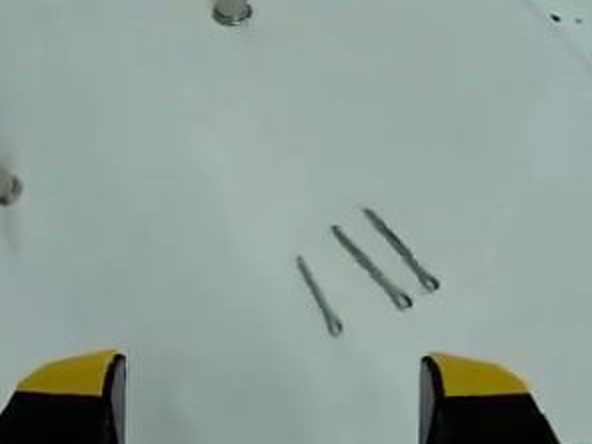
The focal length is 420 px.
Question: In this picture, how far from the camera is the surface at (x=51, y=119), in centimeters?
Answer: Approximately 21.2 centimeters.

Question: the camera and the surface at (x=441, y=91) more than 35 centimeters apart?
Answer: No.

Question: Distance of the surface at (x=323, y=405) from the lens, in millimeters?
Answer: Approximately 172 millimeters.

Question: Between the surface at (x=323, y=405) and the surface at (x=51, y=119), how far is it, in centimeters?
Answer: Approximately 21.1 centimeters.

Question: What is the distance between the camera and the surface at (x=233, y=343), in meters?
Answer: Approximately 0.178 meters.

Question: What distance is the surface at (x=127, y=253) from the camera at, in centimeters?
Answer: Approximately 18.8 centimeters.

